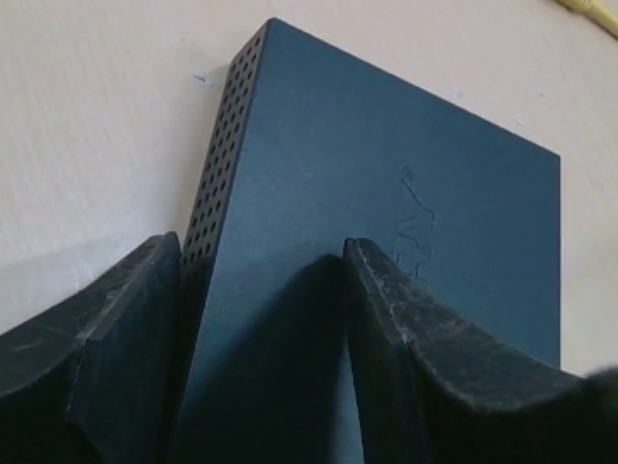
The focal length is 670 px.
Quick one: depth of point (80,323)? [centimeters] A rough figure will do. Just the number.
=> 10
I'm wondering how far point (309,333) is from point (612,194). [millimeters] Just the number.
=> 155
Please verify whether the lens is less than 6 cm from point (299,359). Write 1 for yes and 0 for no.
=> 0
